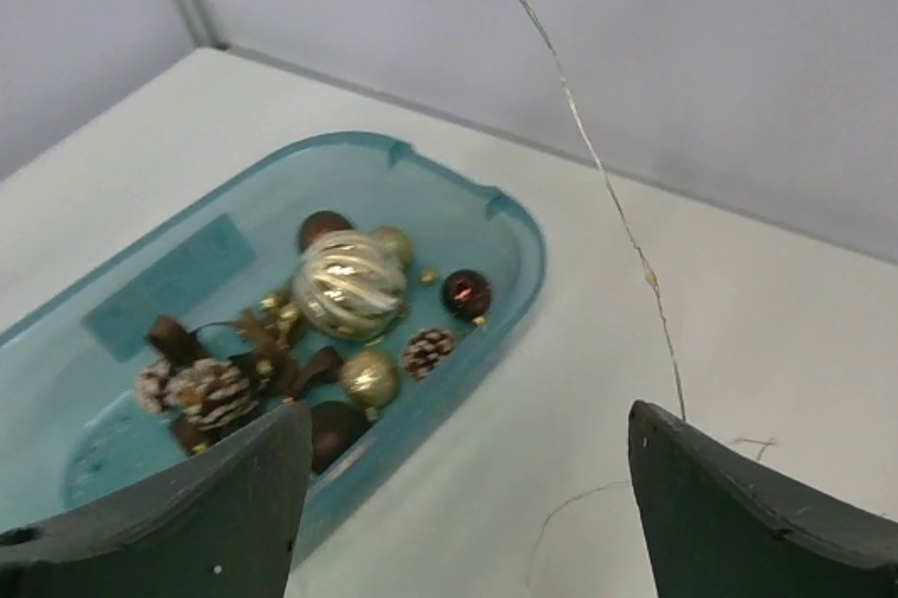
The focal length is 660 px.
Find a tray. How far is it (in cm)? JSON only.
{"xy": [36, 427], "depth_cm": 43.7}
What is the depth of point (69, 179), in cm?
65.6
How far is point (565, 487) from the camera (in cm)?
39.7
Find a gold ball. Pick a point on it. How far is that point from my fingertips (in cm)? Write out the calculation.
Where the fingertips would meet: pixel (467, 417), depth ≈ 14.9 cm
Gold ball: pixel (369, 379), depth ≈ 42.4 cm
Forward = object depth - fingertip depth = 42.4 - 14.9 = 27.5 cm
Right of the fingertips ≈ -6.5 cm
Down from the fingertips ≈ 0.7 cm
Distance = sqrt(forward^2 + right^2 + down^2) = sqrt(27.5^2 + (-6.5)^2 + 0.7^2) = 28.3 cm
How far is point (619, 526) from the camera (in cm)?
37.9
